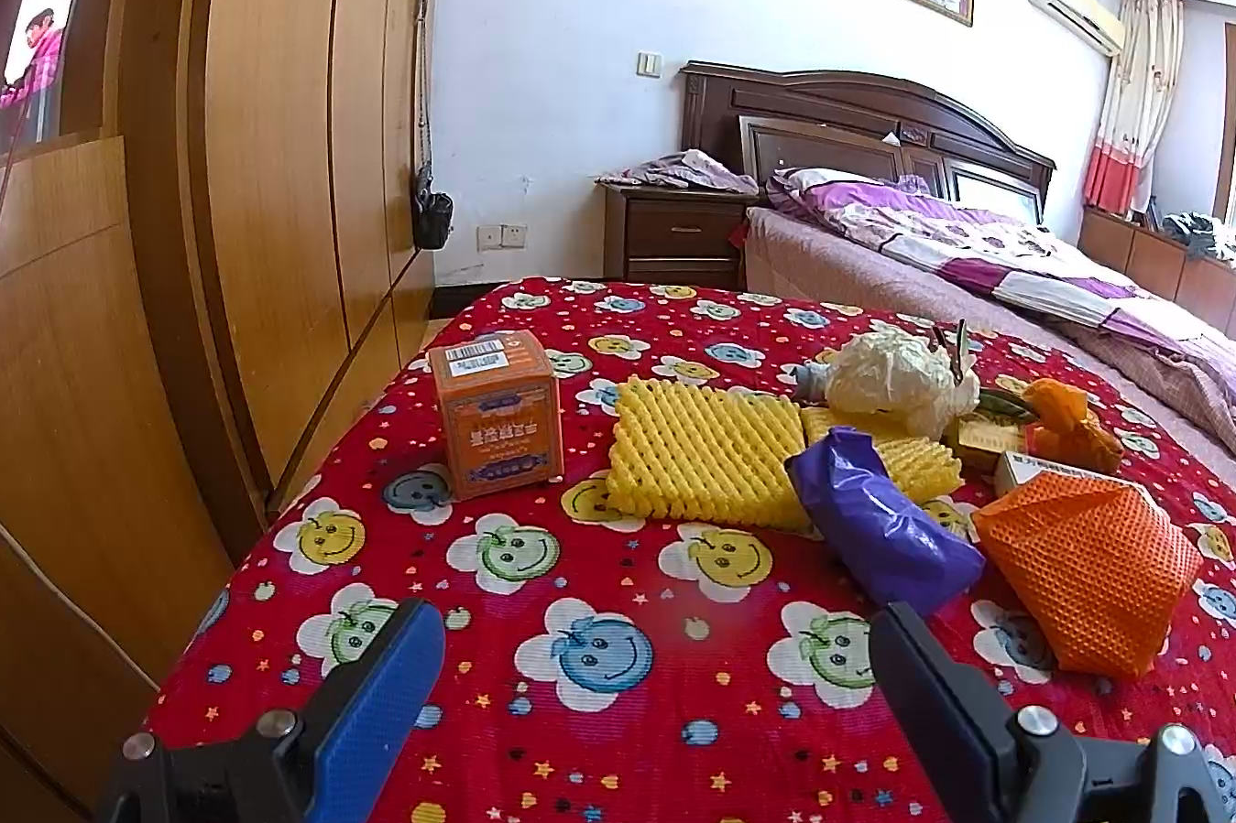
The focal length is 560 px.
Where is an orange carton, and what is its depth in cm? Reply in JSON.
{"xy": [495, 383], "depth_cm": 19.2}
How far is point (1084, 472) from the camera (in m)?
0.216
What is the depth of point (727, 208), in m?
1.718
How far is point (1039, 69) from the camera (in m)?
1.957
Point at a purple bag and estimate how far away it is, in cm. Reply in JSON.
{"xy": [887, 539], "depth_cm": 16.9}
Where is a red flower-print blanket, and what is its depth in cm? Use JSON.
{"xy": [643, 799], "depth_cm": 11.7}
